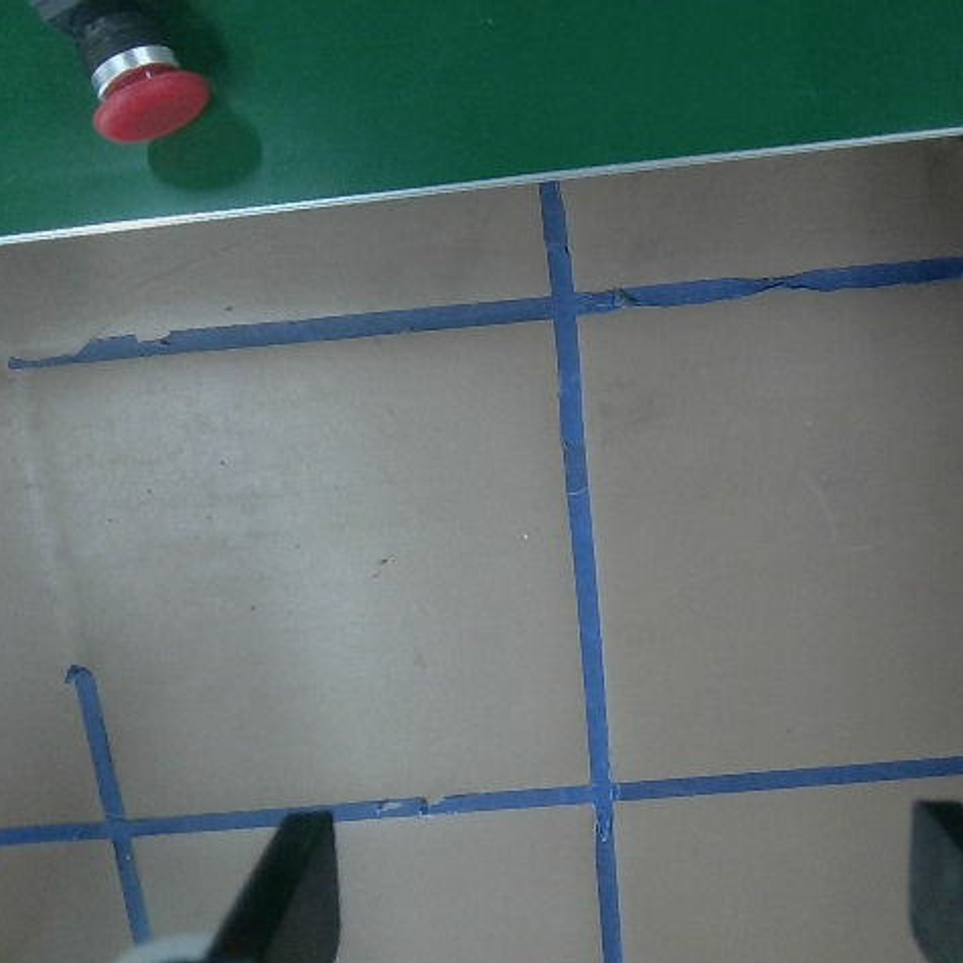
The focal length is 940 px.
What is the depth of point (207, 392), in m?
0.424
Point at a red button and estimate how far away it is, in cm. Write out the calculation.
Location: (159, 102)
Opposite edges: (93, 122), (208, 89)
Apparent size = sqrt((208 - 93)^2 + (122 - 89)^2) = 120 px
Physical size: about 3.9 cm
Depth = focal length * physical size / apparent size = 940 * 3.9 / 120 = 30.6 cm
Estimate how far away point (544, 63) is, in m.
0.325
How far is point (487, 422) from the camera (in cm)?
42.7
